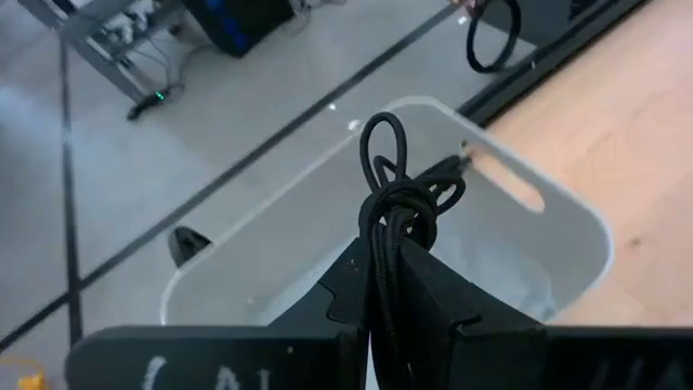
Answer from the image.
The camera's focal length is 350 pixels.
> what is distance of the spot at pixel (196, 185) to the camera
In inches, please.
About 64.8 in
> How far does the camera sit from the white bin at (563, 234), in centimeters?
About 21.5 cm
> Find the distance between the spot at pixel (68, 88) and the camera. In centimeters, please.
About 273.5 cm
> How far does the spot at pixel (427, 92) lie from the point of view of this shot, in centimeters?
About 145.4 cm
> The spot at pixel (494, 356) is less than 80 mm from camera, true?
Yes
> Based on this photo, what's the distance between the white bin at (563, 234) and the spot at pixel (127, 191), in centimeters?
About 205.8 cm
